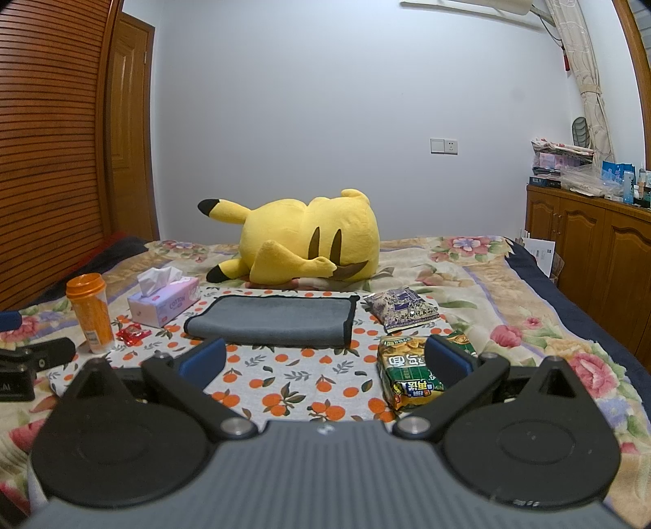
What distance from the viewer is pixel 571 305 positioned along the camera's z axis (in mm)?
577

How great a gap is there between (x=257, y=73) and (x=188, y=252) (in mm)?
1275

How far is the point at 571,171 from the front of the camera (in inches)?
45.85

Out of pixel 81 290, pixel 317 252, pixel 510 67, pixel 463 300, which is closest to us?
pixel 81 290

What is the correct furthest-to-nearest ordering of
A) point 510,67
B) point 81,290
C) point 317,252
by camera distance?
point 510,67, point 317,252, point 81,290

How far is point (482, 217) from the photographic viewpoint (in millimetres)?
1698

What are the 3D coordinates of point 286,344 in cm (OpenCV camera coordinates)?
(-6.6, 12.5, 48.0)

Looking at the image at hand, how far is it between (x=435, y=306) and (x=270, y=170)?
4.819 ft

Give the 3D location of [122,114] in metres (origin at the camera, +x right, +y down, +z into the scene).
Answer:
(-1.314, -0.982, 1.423)

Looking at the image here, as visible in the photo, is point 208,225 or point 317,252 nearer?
point 317,252

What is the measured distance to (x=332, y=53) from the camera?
1499mm

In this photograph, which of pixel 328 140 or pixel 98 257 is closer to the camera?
pixel 98 257

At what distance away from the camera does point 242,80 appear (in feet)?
5.252

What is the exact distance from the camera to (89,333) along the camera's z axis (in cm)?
39.9

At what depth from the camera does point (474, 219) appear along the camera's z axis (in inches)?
67.22

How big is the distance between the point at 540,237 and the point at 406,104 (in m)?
1.127

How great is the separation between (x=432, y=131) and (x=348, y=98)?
53.1cm

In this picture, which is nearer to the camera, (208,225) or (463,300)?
(463,300)

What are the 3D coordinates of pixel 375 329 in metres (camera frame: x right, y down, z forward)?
(0.086, 0.111, 0.527)

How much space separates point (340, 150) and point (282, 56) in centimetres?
73.2

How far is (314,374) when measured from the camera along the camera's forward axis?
0.411 meters

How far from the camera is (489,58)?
136.3cm

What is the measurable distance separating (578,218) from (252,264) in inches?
57.25
